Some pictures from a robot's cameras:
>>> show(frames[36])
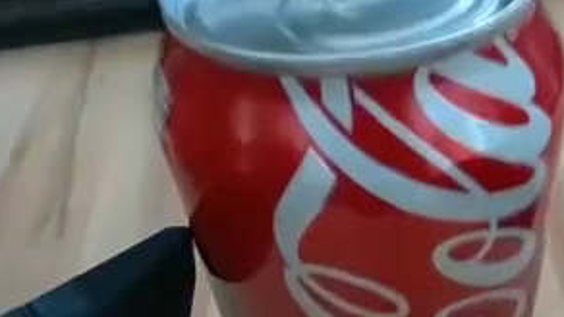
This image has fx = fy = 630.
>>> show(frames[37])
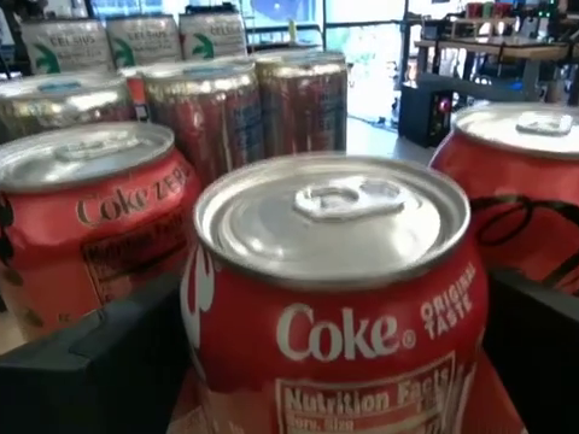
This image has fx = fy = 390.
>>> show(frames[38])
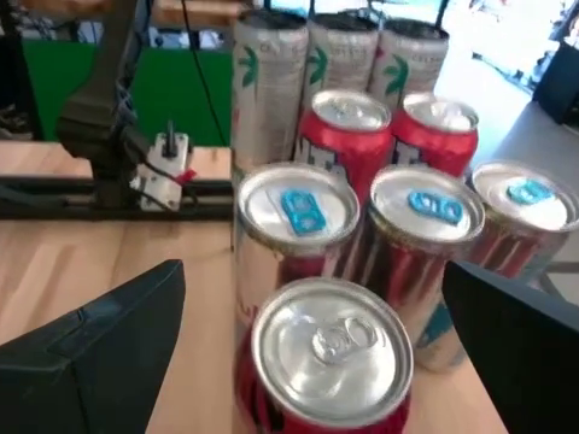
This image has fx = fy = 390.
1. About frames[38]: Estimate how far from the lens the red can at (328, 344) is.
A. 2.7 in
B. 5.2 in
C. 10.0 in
B
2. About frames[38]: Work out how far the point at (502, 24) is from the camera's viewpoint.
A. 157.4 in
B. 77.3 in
A
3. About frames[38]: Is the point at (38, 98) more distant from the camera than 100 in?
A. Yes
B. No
B
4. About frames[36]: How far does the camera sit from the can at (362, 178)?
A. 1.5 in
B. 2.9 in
B
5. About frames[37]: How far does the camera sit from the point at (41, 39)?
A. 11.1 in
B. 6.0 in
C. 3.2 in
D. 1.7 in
A
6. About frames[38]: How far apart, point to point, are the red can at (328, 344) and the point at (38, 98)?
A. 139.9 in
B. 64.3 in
B
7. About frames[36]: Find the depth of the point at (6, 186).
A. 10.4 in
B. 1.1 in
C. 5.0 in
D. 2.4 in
A
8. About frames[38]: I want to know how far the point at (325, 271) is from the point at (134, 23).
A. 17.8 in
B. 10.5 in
A
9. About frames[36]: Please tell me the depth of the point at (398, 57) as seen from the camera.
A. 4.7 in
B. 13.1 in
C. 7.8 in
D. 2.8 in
D
